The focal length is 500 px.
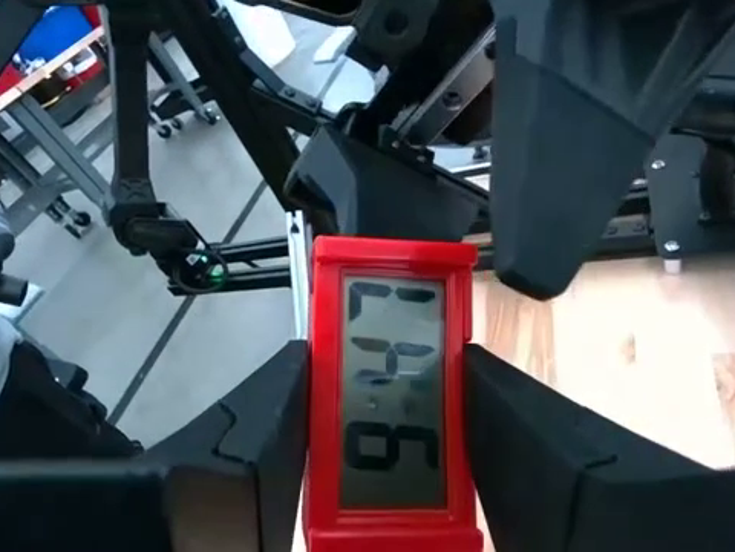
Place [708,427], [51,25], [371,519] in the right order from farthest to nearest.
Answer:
[51,25] > [708,427] > [371,519]

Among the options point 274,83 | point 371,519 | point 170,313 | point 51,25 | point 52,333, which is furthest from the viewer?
point 51,25

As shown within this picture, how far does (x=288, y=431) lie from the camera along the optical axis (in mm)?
76

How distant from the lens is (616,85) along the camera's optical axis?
9.3 cm

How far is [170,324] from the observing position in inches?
87.58

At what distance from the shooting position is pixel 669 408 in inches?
13.39

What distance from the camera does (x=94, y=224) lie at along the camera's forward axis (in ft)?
11.663

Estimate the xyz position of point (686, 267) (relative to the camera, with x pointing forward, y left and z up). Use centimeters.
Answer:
(41.2, -25.6, 0.7)

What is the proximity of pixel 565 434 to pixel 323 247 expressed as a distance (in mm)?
55

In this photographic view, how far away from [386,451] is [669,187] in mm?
442

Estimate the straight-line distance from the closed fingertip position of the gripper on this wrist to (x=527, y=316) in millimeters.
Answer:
357

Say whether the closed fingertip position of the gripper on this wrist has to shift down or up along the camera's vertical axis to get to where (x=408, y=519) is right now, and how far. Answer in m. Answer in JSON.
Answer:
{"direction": "down", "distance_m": 0.027}

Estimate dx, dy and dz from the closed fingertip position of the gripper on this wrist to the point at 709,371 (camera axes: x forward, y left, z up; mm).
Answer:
(237, -227, -46)

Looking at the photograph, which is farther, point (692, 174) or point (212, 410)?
point (692, 174)

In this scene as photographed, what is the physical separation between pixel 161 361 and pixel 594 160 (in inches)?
87.02

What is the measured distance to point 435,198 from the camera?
0.542 feet

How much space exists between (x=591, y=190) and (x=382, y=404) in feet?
0.179

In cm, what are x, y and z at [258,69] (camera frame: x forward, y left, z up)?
(40.8, 9.1, 17.1)

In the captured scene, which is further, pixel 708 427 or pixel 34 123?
pixel 34 123

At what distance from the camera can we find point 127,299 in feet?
8.369

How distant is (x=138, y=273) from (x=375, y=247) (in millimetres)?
2920

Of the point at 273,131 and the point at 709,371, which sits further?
the point at 273,131

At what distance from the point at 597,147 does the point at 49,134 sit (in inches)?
132.98

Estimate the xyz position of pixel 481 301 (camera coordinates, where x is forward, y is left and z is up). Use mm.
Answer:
(474, -106, -24)

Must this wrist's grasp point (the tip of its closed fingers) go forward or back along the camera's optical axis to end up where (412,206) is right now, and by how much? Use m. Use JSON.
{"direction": "forward", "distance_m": 0.048}

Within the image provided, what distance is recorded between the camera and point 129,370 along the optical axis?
2093mm

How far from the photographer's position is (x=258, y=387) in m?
0.080
